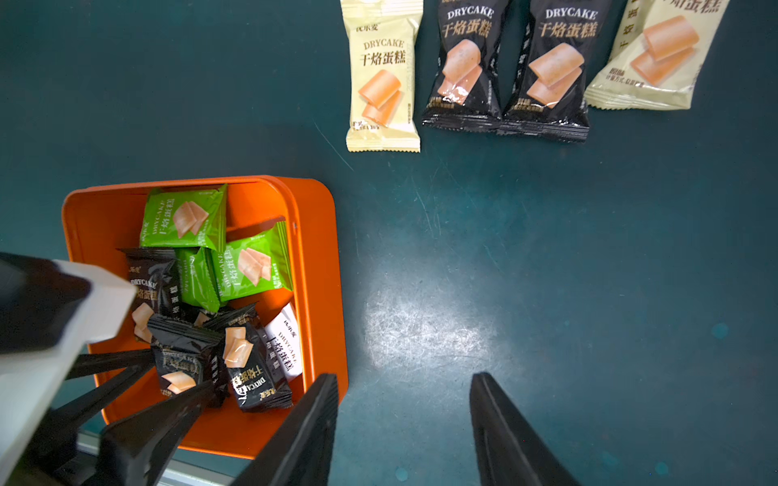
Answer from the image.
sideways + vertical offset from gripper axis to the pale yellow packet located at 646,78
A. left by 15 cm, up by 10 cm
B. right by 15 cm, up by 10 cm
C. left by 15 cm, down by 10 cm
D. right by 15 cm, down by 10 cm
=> B
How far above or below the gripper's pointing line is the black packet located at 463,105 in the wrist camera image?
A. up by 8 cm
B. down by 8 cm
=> A
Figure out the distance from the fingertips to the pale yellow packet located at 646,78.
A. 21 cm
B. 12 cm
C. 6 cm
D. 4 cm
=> A
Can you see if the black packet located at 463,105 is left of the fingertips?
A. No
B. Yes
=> A
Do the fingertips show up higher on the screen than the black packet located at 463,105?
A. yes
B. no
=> B
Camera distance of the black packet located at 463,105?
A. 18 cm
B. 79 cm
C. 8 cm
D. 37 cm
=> A
